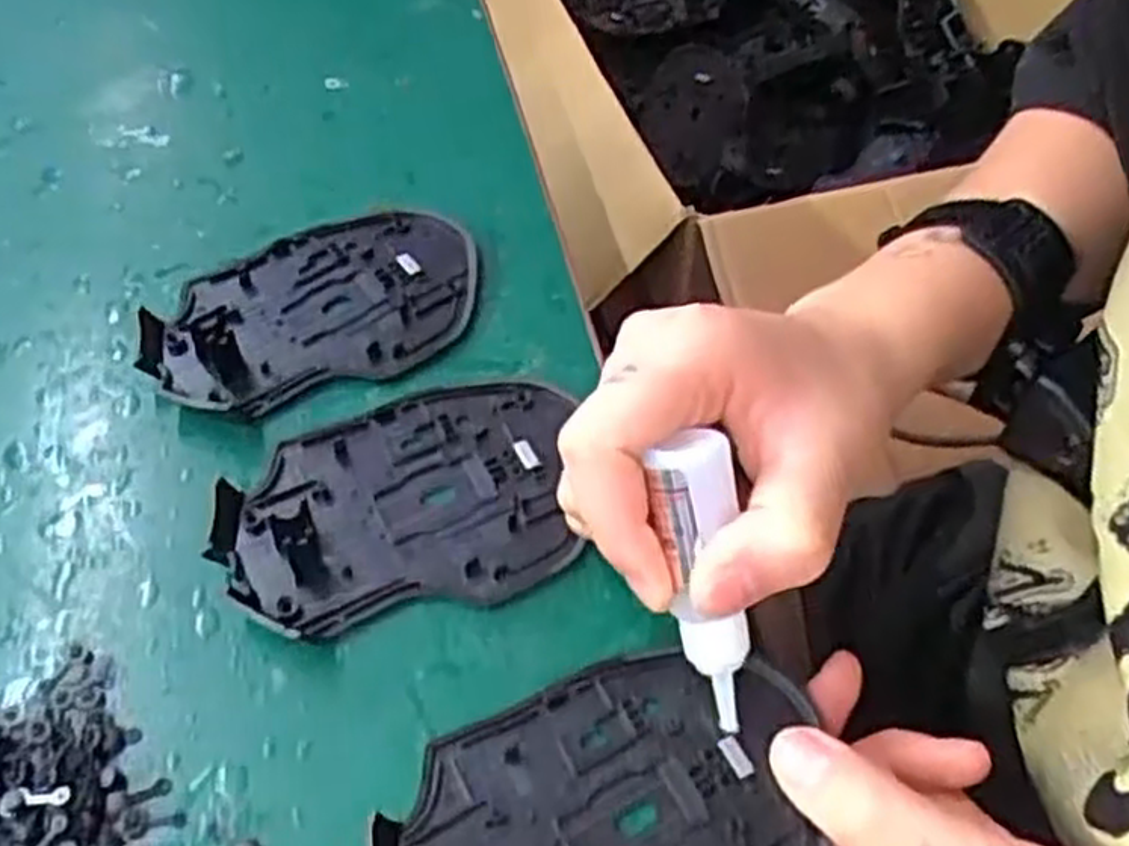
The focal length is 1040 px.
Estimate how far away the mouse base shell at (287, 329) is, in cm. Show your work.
Endpoints: (135, 365), (481, 267)
Real span ≈ 12.3 cm
Span in pixels = √((481 − 135)² + (365 − 267)²) = 360 px
Depth = focal length × real span / span in pixels = 1040 × 12.3 / 360 = 35.5 cm
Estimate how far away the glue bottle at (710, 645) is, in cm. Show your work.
Endpoints: (686, 430), (725, 736)
Real span ≈ 7.8 cm
Span in pixels = √((725 − 686)² + (736 − 430)²) = 308 px
Depth = focal length × real span / span in pixels = 1040 × 7.8 / 308 = 26.3 cm
